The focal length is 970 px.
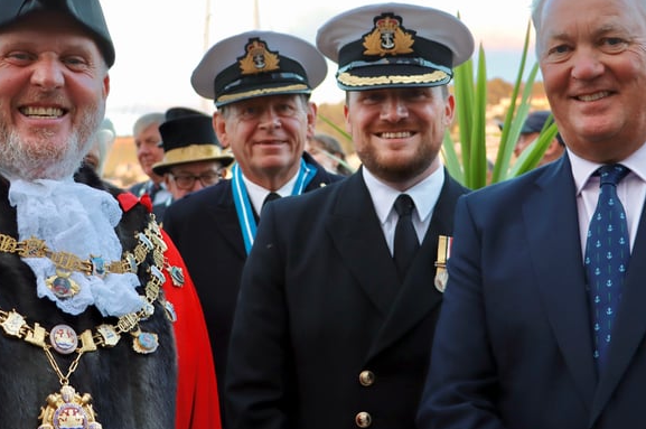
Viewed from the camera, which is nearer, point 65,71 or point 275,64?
point 65,71

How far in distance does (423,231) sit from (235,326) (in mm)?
643

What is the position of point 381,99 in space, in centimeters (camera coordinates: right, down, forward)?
(18, -37, 307)

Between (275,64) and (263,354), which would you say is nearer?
(263,354)

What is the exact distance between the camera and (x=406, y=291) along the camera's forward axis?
110 inches

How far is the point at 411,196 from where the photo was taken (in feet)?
9.85

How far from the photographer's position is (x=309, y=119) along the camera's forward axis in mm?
4255

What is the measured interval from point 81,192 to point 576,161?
1.26m

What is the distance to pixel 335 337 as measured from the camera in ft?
9.34

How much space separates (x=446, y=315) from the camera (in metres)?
2.40

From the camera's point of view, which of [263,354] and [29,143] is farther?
[263,354]

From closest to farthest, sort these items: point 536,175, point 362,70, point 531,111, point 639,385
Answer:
point 639,385, point 536,175, point 362,70, point 531,111

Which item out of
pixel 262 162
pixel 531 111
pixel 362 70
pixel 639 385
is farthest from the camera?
pixel 531 111

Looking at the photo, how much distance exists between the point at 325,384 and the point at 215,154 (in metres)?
2.78

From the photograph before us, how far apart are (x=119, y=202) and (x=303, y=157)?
1.71 meters

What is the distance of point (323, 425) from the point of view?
9.26 ft

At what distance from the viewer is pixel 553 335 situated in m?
2.19

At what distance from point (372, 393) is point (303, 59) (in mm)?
1796

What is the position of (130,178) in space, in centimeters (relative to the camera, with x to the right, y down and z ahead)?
(-198, -37, 999)

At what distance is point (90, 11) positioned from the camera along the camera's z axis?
97.5 inches

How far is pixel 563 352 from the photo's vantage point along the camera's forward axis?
7.09 ft

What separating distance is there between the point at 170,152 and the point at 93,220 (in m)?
2.93

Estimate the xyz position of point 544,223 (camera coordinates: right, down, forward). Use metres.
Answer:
(0.54, 0.02, 2.34)
